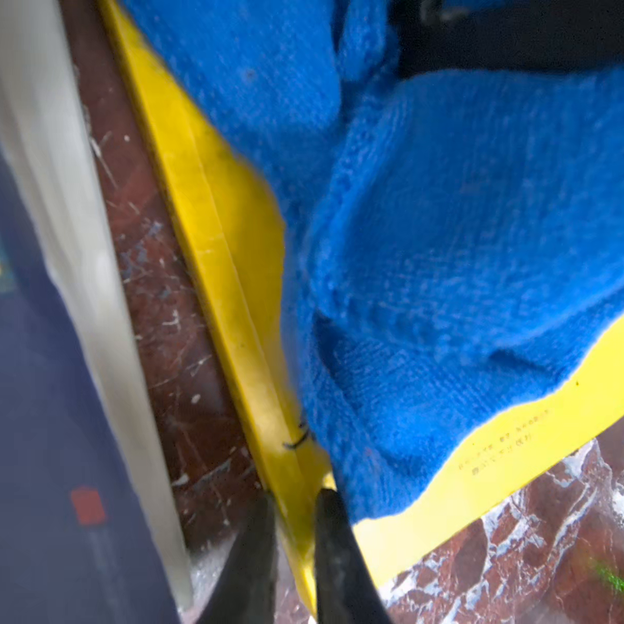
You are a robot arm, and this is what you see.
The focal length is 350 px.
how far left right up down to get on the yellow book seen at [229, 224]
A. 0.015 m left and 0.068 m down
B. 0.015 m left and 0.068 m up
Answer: B. 0.015 m left and 0.068 m up
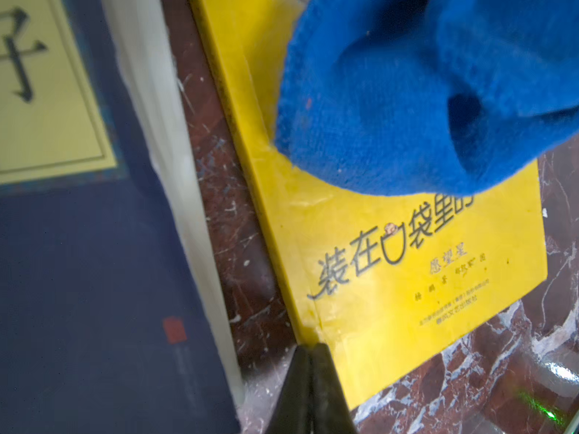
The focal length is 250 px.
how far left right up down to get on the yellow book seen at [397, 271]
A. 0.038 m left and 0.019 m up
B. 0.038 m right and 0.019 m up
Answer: B. 0.038 m right and 0.019 m up
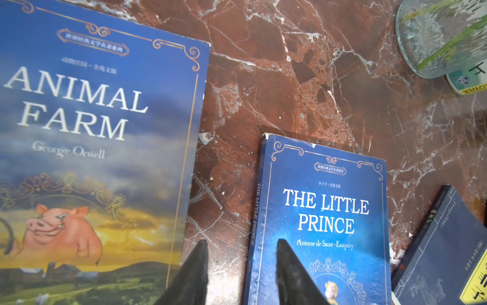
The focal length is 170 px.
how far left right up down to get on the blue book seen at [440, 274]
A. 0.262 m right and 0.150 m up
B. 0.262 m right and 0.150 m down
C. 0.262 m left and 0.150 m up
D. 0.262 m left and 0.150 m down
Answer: B. 0.262 m right and 0.150 m down
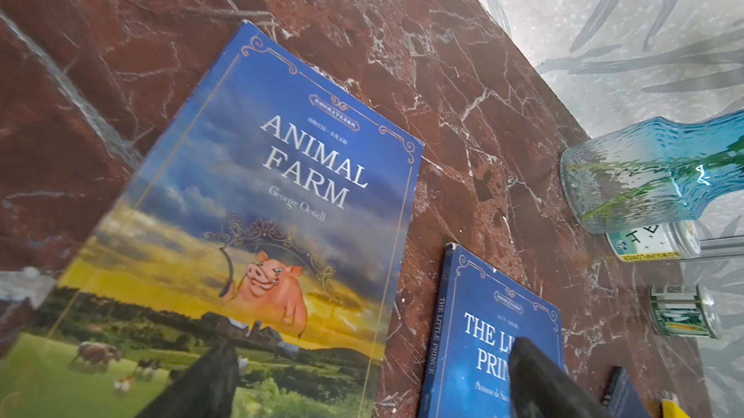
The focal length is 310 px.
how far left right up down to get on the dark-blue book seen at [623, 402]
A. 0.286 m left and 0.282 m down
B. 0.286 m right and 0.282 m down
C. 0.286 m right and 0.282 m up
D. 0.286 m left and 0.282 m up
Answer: B. 0.286 m right and 0.282 m down
